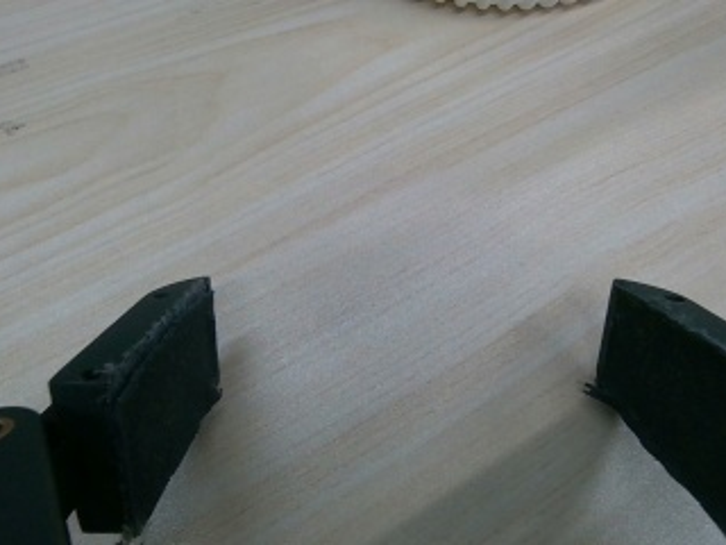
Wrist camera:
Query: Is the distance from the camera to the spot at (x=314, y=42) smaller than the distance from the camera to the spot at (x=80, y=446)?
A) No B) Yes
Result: A
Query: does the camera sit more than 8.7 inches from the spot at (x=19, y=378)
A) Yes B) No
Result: B
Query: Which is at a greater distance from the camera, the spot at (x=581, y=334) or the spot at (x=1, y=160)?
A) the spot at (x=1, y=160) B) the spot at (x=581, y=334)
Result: A
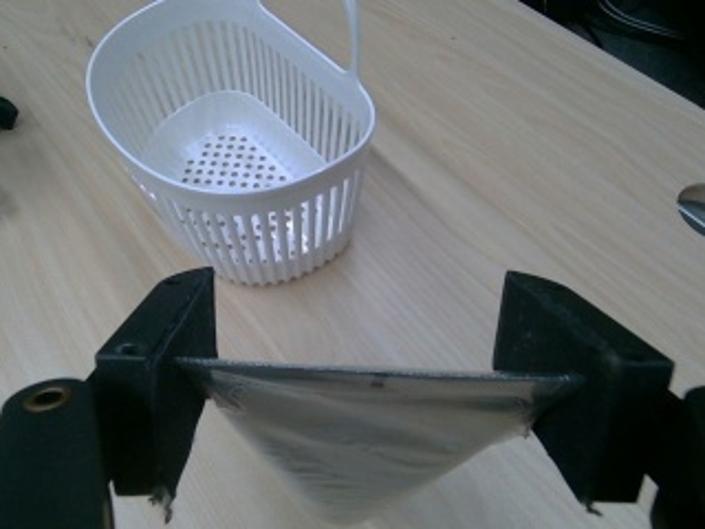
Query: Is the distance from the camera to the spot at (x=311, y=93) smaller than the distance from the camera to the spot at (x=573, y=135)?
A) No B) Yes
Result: B
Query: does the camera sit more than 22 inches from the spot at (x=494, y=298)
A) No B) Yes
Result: A
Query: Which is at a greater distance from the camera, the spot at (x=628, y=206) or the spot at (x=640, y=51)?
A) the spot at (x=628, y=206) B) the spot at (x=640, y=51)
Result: B
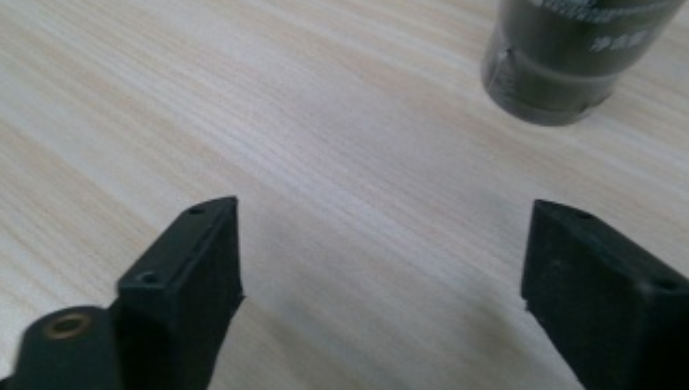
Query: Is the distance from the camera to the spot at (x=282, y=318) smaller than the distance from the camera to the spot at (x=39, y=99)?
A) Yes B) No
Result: A
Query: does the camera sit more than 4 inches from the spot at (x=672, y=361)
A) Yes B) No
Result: B
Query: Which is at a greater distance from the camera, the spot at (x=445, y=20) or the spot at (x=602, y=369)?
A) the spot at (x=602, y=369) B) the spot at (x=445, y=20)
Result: B
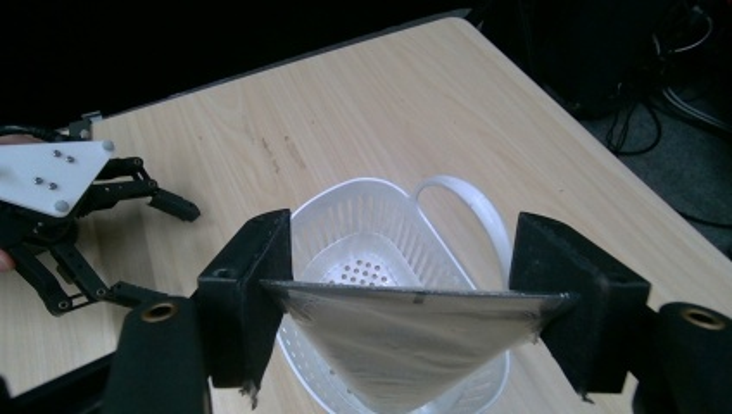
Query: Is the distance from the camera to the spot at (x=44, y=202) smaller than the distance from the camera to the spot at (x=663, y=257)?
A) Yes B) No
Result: A
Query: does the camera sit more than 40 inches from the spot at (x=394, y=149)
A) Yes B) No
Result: B
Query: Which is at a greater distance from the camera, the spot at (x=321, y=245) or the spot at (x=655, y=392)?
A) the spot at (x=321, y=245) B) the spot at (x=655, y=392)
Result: A
